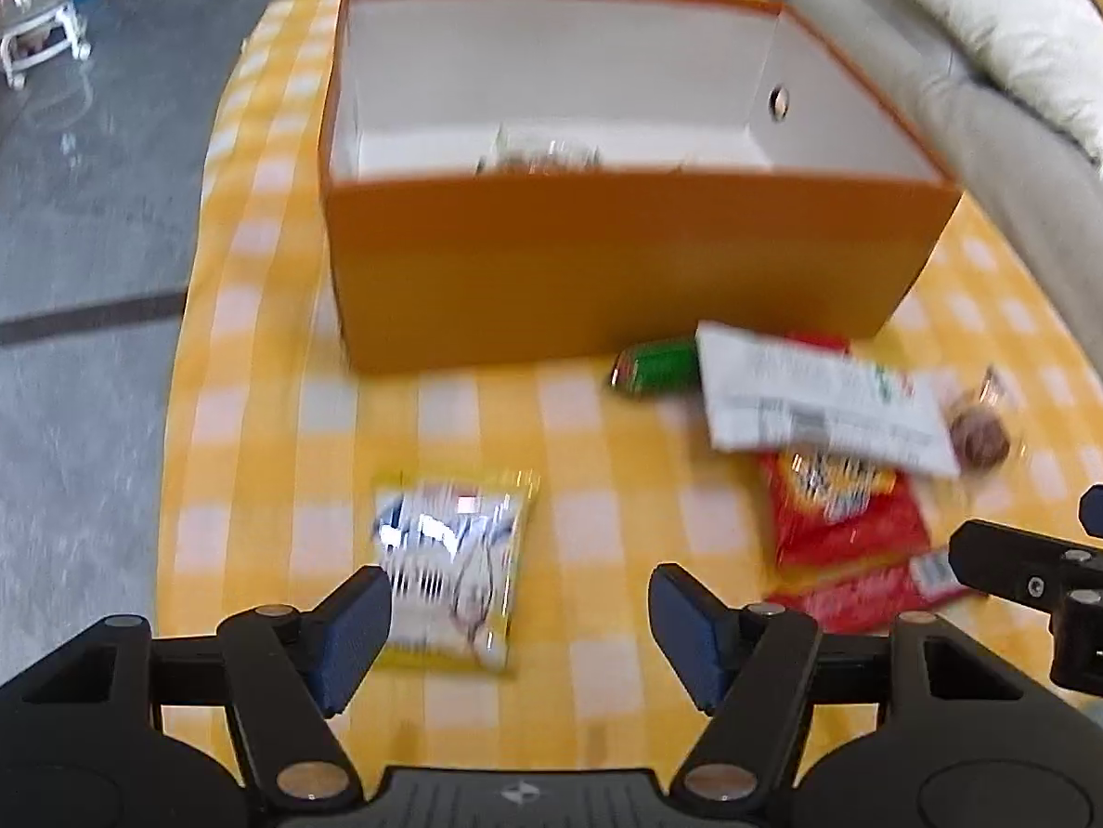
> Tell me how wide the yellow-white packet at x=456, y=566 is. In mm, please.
54 mm
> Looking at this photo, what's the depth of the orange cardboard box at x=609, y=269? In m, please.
0.284 m
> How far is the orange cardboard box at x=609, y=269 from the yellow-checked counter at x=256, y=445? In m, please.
0.172 m
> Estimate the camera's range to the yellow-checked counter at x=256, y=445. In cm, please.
29.5 cm
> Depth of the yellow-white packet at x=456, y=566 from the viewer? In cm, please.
25.5 cm
